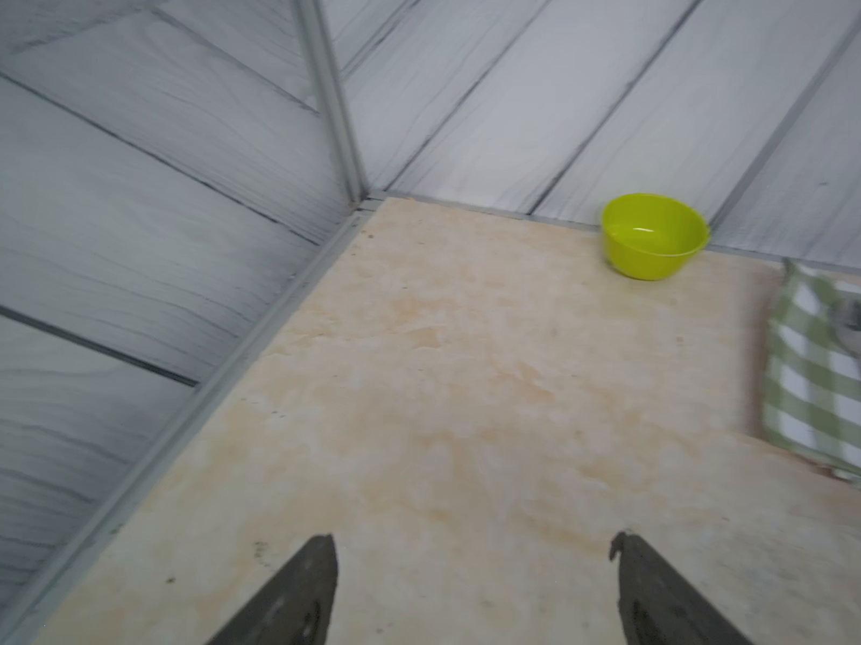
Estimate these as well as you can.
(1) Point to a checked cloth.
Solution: x=830, y=380
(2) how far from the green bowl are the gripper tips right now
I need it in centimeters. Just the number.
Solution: 44.1
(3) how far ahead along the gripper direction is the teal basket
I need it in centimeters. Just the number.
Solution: no teal basket visible
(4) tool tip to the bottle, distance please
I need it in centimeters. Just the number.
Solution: no bottle visible
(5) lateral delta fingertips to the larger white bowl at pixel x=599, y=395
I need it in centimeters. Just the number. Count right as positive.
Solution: larger white bowl not found
